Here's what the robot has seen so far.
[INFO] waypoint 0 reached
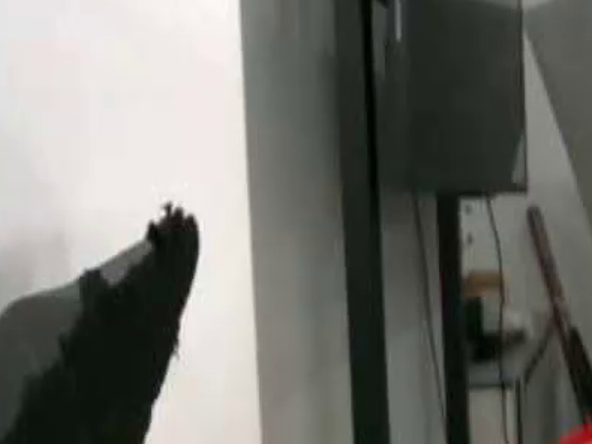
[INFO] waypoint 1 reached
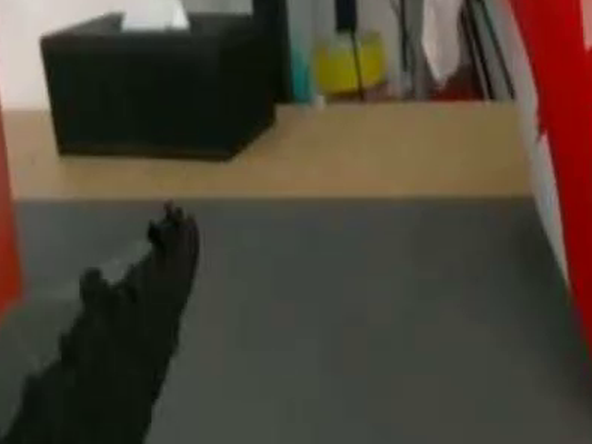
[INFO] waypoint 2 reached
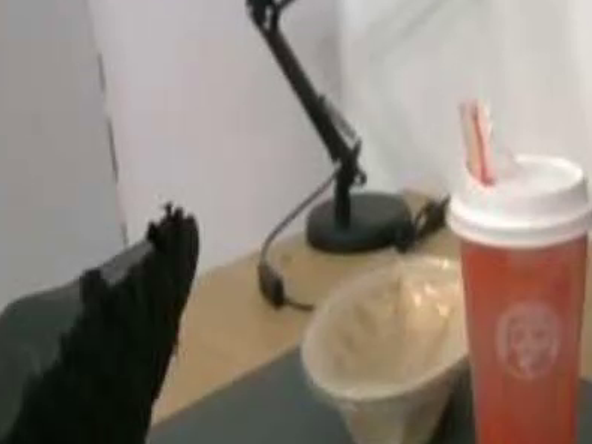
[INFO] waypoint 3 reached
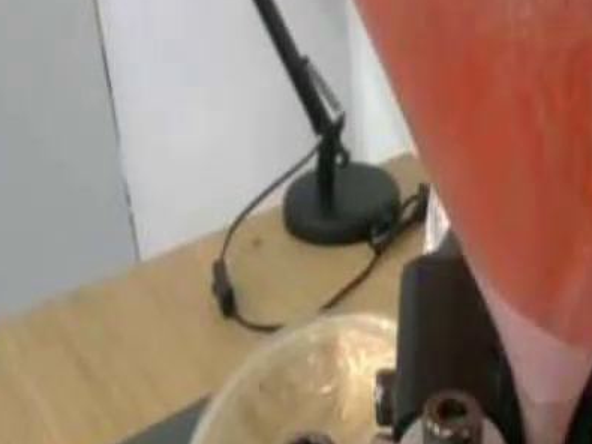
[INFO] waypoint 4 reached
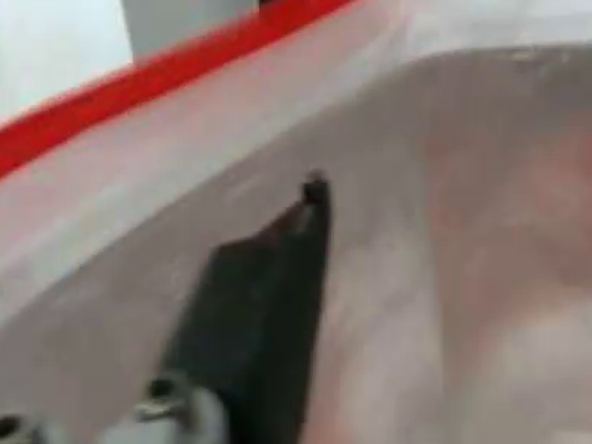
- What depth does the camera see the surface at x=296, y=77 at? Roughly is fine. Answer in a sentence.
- The surface at x=296, y=77 appears at a camera distance of 21 cm.
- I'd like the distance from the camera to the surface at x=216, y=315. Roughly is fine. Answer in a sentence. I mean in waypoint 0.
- From the lens, the surface at x=216, y=315 is about 92 cm away.
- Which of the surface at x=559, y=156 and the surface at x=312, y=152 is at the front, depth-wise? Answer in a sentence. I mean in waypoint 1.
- Of the surface at x=559, y=156 and the surface at x=312, y=152, nearest the camera position is the surface at x=559, y=156.
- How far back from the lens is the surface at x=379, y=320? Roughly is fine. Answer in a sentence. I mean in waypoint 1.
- From where the picture was taken, the surface at x=379, y=320 is about 49 cm away.
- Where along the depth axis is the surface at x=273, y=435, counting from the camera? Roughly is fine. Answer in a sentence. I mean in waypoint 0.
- The photo places the surface at x=273, y=435 at a depth of 93 cm.
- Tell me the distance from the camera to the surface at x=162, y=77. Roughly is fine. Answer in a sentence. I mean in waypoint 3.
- Relative to the camera, the surface at x=162, y=77 sits at a depth of 124 cm.
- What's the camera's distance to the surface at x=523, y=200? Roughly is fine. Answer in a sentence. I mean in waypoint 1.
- Along the camera's viewing axis, the surface at x=523, y=200 is 63 cm out.
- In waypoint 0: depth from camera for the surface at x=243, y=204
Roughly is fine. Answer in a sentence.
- The range from the camera to the surface at x=243, y=204 is 90 cm.
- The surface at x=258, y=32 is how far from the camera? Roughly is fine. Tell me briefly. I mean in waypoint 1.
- The scene depth at the surface at x=258, y=32 is 82 cm.
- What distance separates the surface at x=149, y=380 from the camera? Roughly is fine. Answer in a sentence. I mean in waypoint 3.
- From where the picture was taken, the surface at x=149, y=380 is about 69 cm away.
